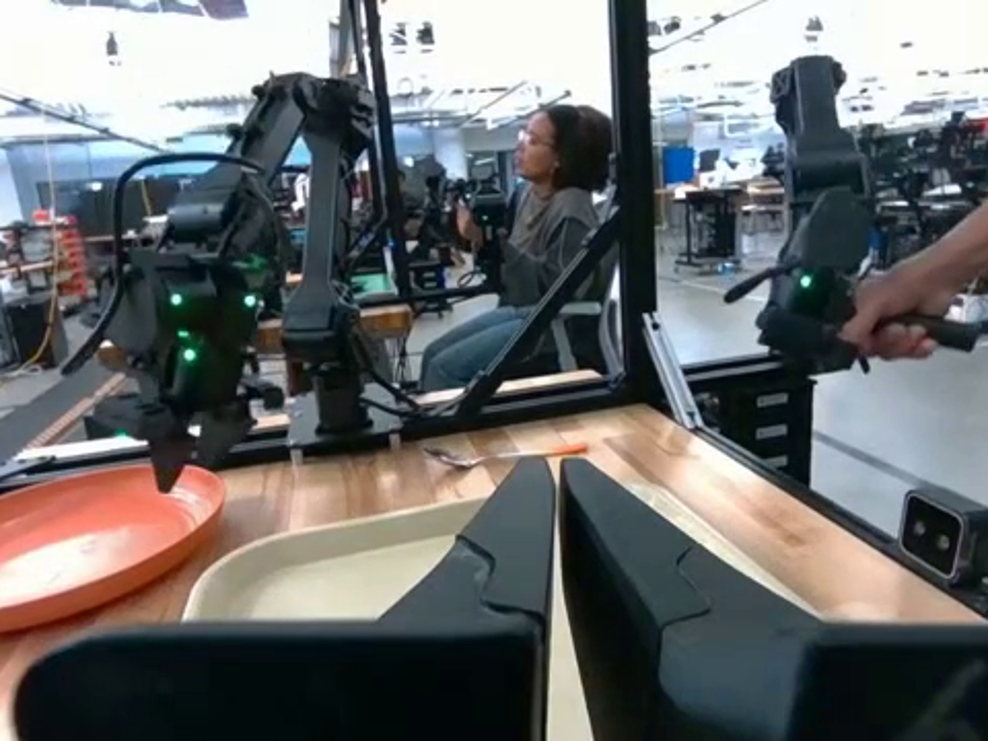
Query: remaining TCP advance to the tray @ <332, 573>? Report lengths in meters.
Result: 0.324 m along the approach axis.
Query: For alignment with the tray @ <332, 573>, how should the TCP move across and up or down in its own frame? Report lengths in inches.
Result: Shift 5.7 in to the left and 10.1 in down.
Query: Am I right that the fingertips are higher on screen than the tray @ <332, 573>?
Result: Yes.
